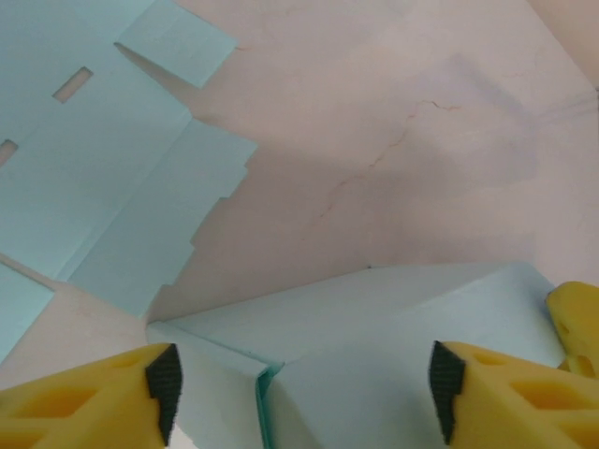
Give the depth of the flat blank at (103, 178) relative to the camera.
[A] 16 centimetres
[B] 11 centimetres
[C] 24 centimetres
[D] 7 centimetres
[A] 16 centimetres

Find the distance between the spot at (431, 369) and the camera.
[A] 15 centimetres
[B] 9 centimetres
[B] 9 centimetres

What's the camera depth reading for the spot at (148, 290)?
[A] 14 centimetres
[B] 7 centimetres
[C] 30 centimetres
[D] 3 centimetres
[A] 14 centimetres

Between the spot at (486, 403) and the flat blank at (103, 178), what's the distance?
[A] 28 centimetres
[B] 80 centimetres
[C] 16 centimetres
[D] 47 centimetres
[C] 16 centimetres

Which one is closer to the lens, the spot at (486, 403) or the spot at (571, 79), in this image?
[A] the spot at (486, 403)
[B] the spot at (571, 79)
[A] the spot at (486, 403)

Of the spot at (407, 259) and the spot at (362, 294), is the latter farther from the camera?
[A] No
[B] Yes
[A] No

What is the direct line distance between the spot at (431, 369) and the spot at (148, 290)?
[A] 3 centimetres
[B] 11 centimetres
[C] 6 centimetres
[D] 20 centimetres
[B] 11 centimetres

